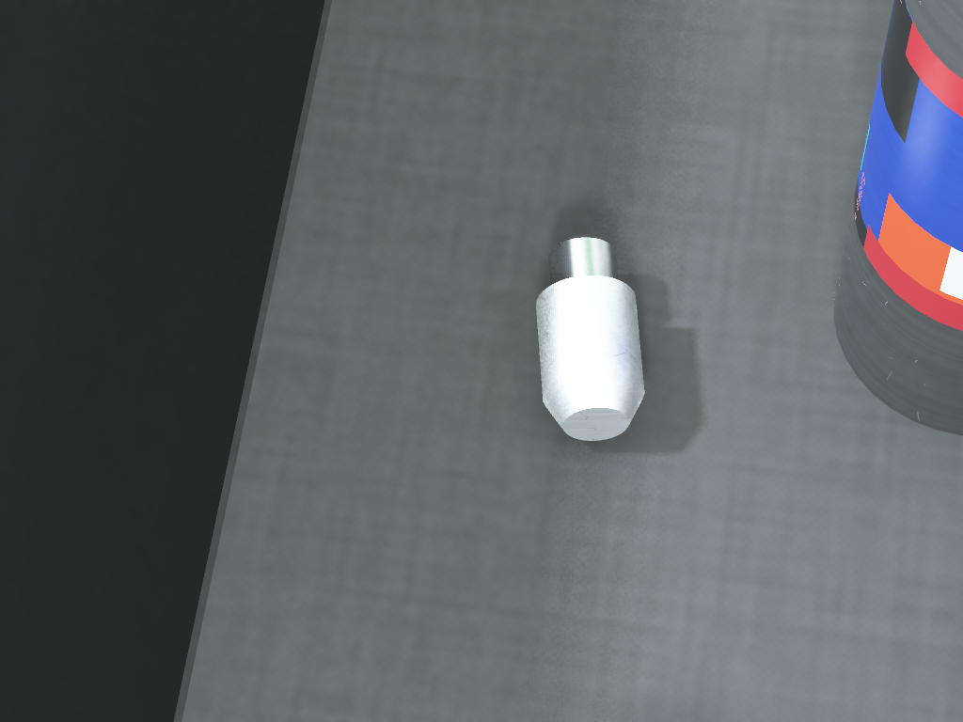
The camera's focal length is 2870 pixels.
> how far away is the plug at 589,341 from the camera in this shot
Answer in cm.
Roughly 59.4 centimeters
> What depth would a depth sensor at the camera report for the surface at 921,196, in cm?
Roughly 54.8 centimeters
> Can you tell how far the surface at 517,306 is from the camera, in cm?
Roughly 62.4 centimeters
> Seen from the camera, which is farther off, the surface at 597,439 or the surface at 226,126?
The surface at 226,126
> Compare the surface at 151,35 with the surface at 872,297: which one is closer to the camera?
The surface at 872,297
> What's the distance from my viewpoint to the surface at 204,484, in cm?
Roughly 94.4 centimeters
